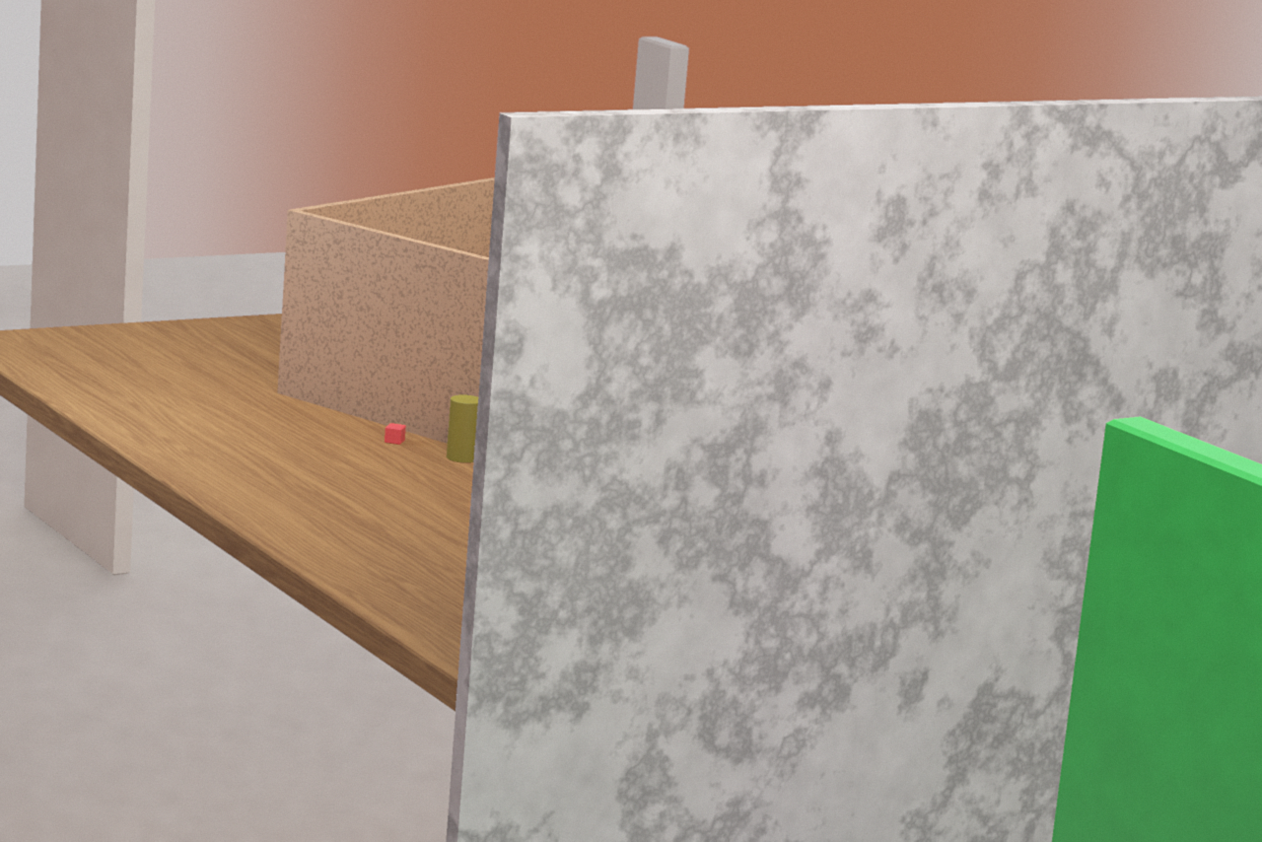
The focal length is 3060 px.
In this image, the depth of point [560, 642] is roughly two hundred seventy-one centimetres.
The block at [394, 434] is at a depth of three hundred forty-two centimetres.
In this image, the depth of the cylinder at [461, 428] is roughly three hundred thirty-seven centimetres.
